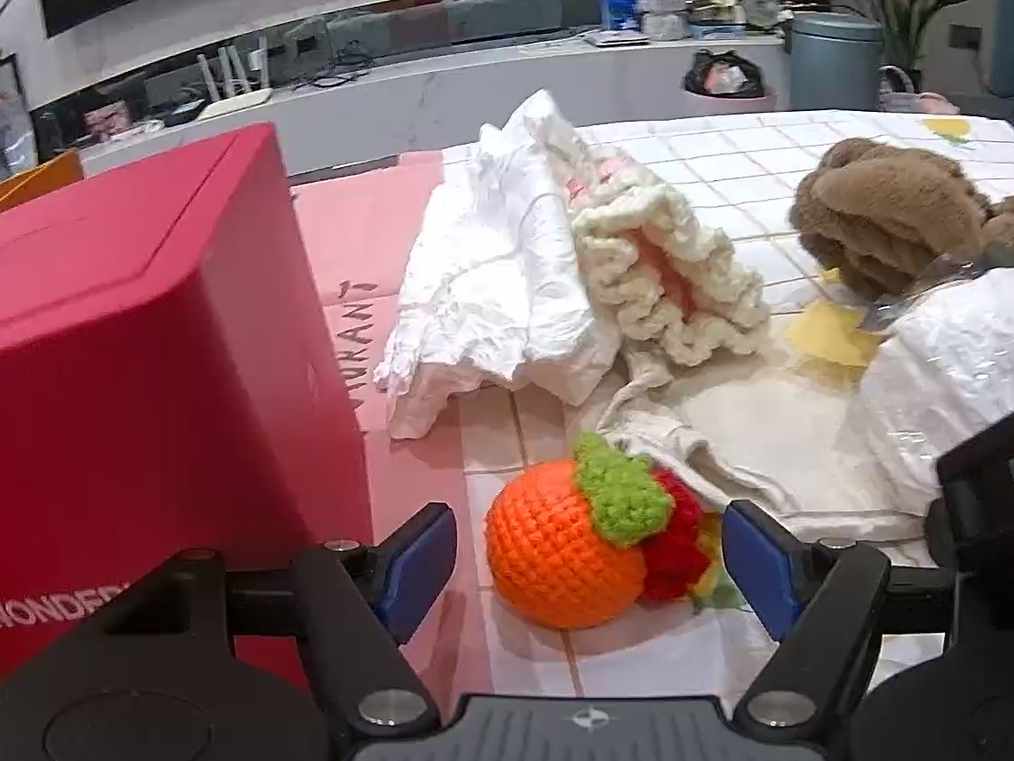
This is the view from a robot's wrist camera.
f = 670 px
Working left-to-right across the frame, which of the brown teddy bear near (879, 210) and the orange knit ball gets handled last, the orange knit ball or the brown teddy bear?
The brown teddy bear
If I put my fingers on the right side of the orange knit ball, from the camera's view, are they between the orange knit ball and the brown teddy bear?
Yes
